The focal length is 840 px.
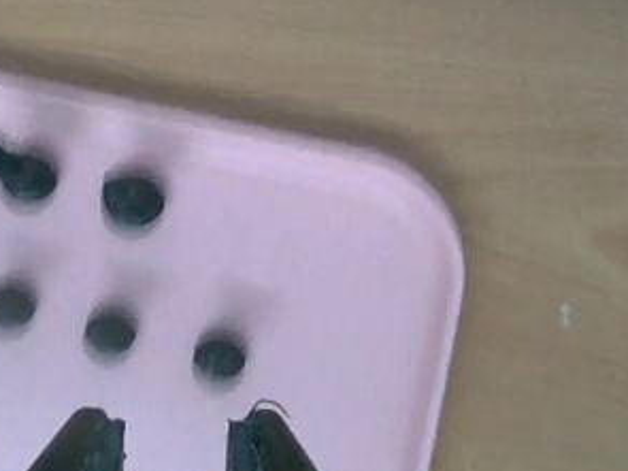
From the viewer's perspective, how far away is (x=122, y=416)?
0.250 metres

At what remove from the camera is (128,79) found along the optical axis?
0.267 meters

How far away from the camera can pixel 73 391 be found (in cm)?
25.1

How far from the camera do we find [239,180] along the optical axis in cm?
26.0

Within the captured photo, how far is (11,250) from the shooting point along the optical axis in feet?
0.839

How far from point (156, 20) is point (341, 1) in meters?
0.061

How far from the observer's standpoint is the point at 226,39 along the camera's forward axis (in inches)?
10.58

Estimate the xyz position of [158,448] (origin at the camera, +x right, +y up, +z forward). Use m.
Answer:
(-0.046, -0.063, 0.250)

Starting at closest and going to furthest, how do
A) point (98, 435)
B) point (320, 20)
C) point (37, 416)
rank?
point (98, 435), point (37, 416), point (320, 20)

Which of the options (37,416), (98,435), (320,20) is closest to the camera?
(98,435)

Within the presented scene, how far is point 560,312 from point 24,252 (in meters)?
0.163

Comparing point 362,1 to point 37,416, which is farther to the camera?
point 362,1

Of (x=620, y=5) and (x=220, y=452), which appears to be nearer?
(x=220, y=452)

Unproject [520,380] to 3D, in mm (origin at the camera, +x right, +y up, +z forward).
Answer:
(58, -41, 257)

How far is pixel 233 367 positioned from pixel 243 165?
0.061m

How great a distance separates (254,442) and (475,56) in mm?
210

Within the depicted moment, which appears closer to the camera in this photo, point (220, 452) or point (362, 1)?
point (220, 452)

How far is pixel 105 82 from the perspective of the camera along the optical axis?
0.874 ft

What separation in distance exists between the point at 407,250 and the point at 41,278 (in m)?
0.113

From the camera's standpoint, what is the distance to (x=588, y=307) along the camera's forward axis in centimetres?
26.0

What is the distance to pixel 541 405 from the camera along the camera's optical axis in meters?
0.256

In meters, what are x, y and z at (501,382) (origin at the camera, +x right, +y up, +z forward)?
(0.053, -0.042, 0.257)
